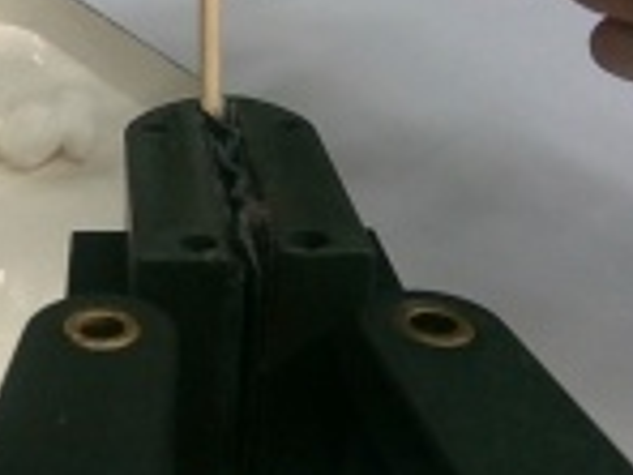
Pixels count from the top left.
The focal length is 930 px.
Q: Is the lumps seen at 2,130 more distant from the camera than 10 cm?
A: yes
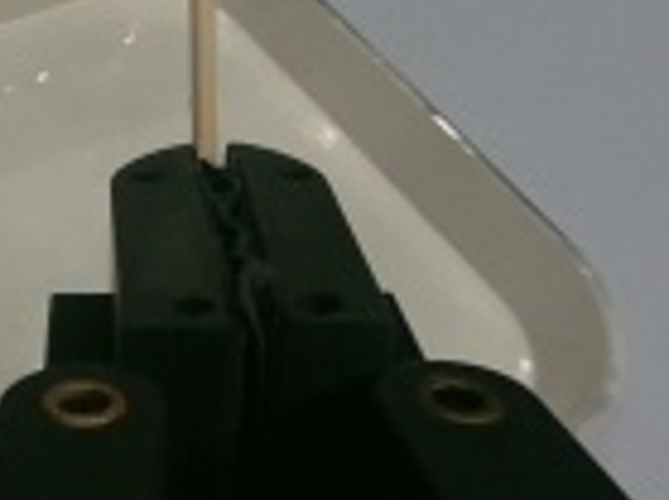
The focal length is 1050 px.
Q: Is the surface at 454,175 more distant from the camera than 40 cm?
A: no
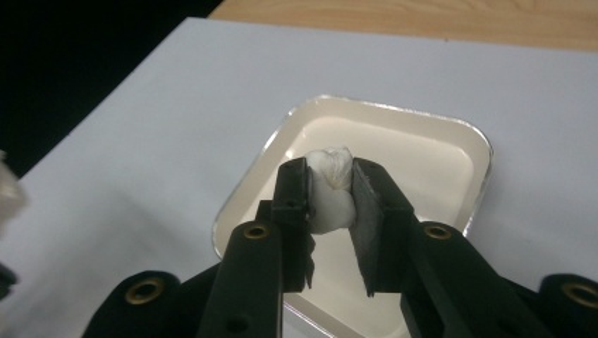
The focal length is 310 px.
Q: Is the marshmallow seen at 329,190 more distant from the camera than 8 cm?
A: yes
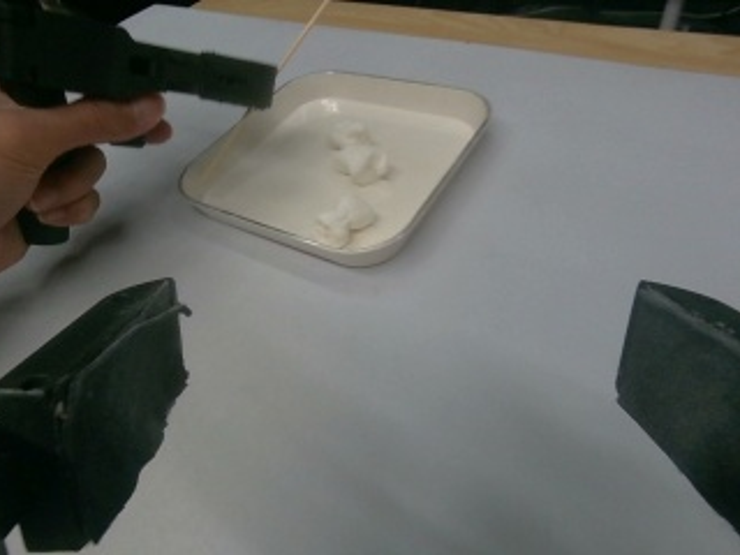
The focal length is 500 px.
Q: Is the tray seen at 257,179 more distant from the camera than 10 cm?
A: yes
